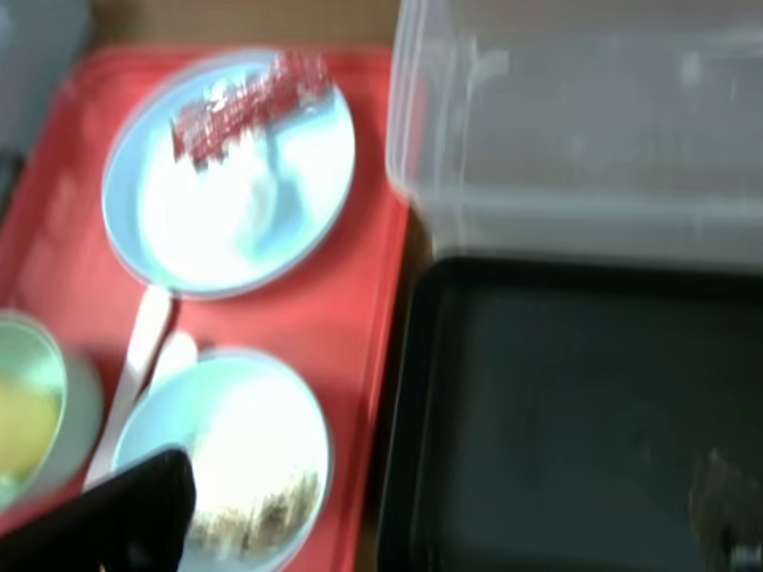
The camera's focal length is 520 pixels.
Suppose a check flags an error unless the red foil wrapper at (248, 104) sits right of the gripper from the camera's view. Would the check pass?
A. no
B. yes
A.
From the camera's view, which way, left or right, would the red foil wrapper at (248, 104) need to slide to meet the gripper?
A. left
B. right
B.
